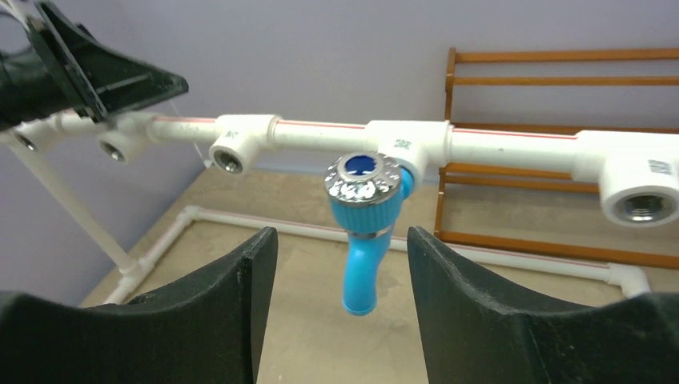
Compared with the fingertips, the tee at <412, 142> sits off to the side by 1.9 in to the right.
Relative to the end effector, the white pipe at <320, 128> falls on the left.
Measured along the approach axis, the fingertips are short of the faucet at <362, 218> by 0.6 in.
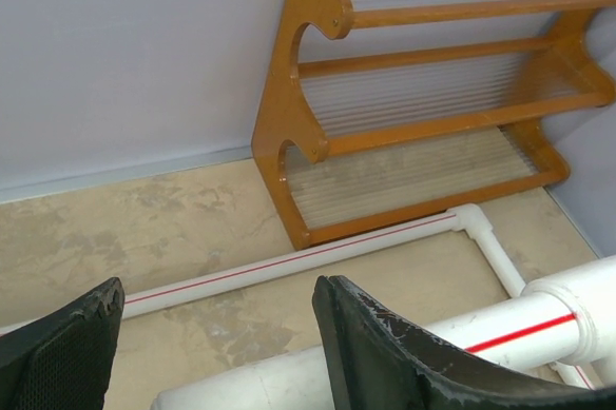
Compared with the fingertips, the raised white plastic pipe rail at <517, 327> sits off to the side by 3.9 in to the right.
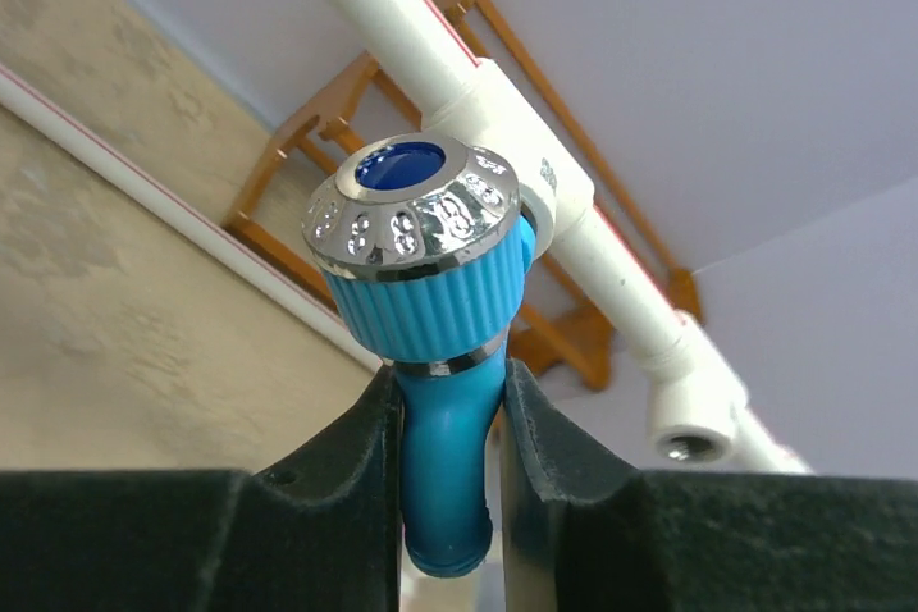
Compared with the fingertips, the blue faucet at <432, 298> sits off to the side by 0.1 in to the left.
